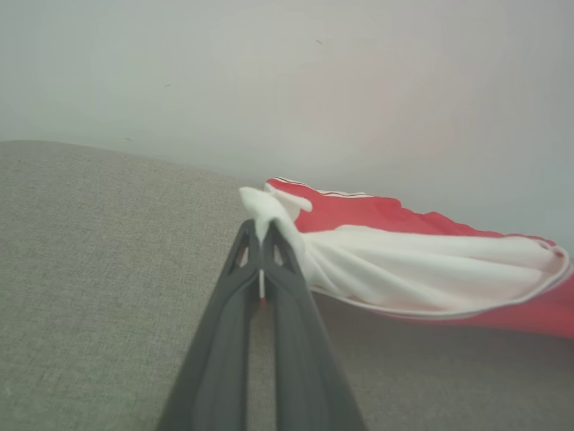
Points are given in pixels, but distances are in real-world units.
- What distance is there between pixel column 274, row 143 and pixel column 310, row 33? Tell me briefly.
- I get 0.177 m.
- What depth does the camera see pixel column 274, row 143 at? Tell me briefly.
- Estimated at 0.511 m.
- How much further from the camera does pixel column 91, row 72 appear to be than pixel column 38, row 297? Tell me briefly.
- The gap is 0.251 m.
